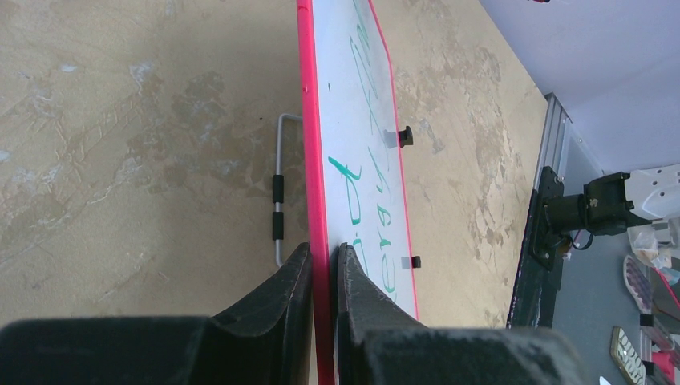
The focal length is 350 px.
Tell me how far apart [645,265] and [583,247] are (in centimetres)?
35.1

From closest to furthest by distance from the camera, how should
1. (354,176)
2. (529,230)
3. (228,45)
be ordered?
1. (354,176)
2. (228,45)
3. (529,230)

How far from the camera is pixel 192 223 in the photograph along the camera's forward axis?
0.282m

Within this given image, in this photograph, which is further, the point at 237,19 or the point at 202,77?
the point at 237,19

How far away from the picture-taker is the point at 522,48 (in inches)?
27.61

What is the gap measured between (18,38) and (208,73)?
0.127 metres

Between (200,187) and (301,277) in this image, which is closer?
(301,277)

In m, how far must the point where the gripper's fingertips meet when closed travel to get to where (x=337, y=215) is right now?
0.016

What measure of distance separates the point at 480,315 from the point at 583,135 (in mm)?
588

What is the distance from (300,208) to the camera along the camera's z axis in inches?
13.52

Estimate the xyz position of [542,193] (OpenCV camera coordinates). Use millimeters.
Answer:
(369, -3, 641)

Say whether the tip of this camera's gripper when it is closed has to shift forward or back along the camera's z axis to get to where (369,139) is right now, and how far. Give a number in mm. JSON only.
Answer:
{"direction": "forward", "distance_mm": 87}

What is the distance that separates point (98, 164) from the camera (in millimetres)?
250

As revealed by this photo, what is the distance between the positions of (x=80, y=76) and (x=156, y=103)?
52 millimetres

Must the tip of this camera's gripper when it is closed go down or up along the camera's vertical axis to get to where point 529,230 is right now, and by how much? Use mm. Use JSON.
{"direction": "down", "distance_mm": 37}

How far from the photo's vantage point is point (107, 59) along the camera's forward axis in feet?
0.870

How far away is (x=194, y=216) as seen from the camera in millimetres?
284

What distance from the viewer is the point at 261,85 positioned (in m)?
0.341

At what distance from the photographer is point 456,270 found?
47.0 centimetres

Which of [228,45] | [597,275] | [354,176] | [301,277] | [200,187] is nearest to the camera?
[301,277]

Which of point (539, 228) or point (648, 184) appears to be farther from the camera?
point (539, 228)

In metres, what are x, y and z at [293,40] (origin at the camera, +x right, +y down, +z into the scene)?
(-0.057, -0.169, 0.374)

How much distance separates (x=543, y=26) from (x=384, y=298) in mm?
760

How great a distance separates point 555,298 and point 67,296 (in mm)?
682

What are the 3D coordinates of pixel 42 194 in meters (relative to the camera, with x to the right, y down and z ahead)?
(-0.204, -0.001, 0.229)

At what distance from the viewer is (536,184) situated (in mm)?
652

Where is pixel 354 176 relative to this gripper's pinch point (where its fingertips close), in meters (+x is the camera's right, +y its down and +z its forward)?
(0.013, -0.034, 0.039)
